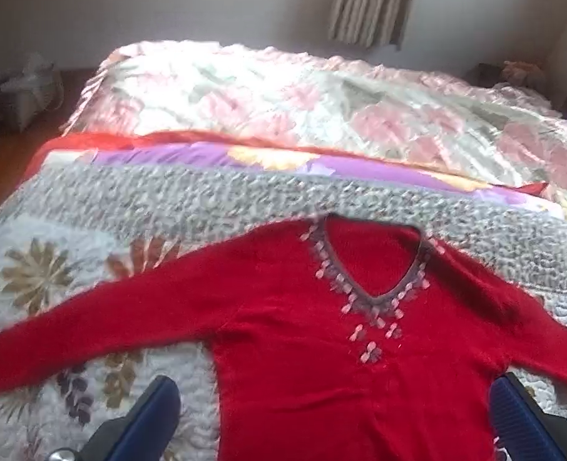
| range to the red sweater near <353, 404> | 45.2 cm |
| nearer the camera, the spot at <108, 15> or the spot at <101, 113> | The spot at <101, 113> |
| the quilt near <22, 279> camera distance | 51.1 cm |
